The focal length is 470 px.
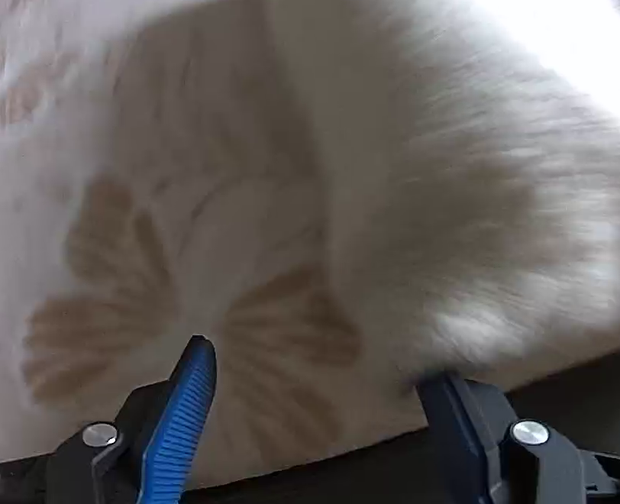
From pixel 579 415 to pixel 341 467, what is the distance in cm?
10.6

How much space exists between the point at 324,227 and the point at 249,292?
0.043m

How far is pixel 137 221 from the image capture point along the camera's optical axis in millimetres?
197

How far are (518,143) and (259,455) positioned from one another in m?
0.139

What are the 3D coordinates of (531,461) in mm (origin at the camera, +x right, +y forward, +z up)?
(38, 69, -37)

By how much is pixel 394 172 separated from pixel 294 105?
12.3 cm

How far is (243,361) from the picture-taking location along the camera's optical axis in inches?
7.03

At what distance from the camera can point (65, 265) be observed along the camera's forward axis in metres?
0.187

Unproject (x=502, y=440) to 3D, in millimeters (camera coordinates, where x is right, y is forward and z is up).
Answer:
(35, 77, -35)

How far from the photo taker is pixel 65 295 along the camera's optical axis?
18.3 cm

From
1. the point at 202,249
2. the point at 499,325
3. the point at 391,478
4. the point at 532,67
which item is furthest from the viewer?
the point at 202,249

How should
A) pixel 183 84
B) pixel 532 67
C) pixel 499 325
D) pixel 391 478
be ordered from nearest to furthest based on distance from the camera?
pixel 499 325, pixel 532 67, pixel 391 478, pixel 183 84

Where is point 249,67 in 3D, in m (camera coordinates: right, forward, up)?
(-0.033, 0.240, 0.099)

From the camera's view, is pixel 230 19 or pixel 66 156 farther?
pixel 230 19

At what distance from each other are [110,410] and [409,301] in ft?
0.410

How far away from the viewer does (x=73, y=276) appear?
186 millimetres

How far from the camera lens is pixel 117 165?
0.208 metres

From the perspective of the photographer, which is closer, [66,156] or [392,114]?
[392,114]

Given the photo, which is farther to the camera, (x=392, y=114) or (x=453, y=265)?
(x=392, y=114)

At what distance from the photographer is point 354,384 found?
178 millimetres

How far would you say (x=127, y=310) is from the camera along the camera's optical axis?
0.599ft

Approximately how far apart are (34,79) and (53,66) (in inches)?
0.55

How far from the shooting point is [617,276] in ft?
0.353
